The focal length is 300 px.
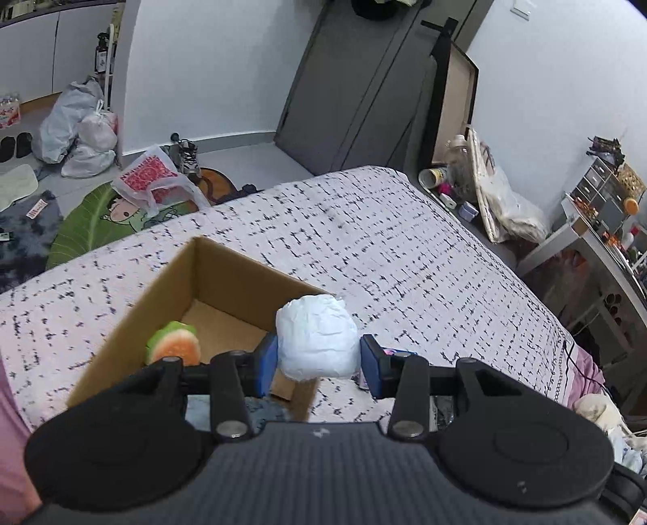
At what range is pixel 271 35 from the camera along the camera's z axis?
1067mm

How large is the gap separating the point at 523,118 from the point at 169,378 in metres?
1.21

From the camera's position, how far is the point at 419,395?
0.244 ft

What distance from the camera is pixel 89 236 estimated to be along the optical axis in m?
0.78

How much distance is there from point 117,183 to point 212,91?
589 millimetres

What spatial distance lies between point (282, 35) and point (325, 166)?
0.72 m

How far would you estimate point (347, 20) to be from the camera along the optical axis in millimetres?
1056

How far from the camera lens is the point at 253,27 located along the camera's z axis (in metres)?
0.97

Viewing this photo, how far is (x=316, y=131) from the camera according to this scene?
4.739 ft

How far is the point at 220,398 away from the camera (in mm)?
72

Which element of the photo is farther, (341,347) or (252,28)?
(252,28)

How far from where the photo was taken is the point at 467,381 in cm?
7.9

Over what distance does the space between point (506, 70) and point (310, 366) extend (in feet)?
3.96

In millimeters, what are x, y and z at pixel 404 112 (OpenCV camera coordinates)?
(351, -663, 1111)

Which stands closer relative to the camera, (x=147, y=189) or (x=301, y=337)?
(x=301, y=337)

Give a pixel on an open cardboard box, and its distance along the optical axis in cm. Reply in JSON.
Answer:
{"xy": [170, 279], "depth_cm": 23.9}

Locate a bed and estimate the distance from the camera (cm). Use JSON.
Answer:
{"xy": [404, 242], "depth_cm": 53.0}

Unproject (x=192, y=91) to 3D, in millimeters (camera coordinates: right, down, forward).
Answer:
(-550, -765, 1044)

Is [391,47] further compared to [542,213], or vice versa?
[391,47]
